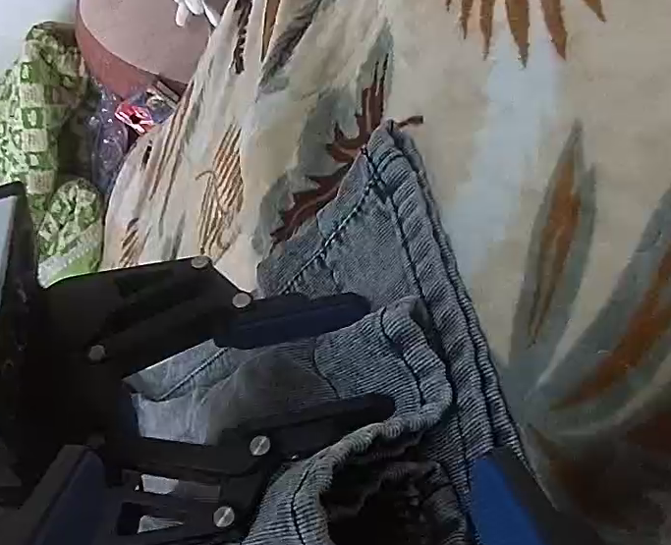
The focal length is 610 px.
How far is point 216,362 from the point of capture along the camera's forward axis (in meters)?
0.366

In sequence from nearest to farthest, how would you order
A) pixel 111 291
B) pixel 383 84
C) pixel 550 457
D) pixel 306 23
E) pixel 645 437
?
pixel 645 437 → pixel 550 457 → pixel 111 291 → pixel 383 84 → pixel 306 23

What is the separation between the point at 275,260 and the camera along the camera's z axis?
12.07 inches

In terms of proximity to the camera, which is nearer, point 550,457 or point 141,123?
point 550,457

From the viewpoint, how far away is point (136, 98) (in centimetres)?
86.8

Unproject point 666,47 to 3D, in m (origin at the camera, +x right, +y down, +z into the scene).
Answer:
(0.093, -0.062, 0.142)

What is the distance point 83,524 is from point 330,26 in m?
0.344

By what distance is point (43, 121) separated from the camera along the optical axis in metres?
0.903

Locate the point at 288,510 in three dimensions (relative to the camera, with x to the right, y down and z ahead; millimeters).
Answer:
(-14, 73, 176)

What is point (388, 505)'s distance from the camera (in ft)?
0.646

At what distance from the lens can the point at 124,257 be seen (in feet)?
2.719

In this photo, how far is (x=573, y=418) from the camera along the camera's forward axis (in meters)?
0.163

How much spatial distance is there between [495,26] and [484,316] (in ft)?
0.364

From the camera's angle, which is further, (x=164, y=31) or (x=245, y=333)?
(x=164, y=31)

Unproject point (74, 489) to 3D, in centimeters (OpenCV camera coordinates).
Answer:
(-4.5, 3.8, 9.3)

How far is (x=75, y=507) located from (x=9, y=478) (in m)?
0.093

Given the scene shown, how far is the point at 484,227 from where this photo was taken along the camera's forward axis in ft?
0.659

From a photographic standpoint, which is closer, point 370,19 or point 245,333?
point 245,333

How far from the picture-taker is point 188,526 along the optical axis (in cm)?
18.4

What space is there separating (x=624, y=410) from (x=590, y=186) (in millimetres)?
64

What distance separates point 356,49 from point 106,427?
0.790ft

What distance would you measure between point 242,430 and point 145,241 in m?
0.588

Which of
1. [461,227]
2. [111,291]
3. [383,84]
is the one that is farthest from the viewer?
[383,84]
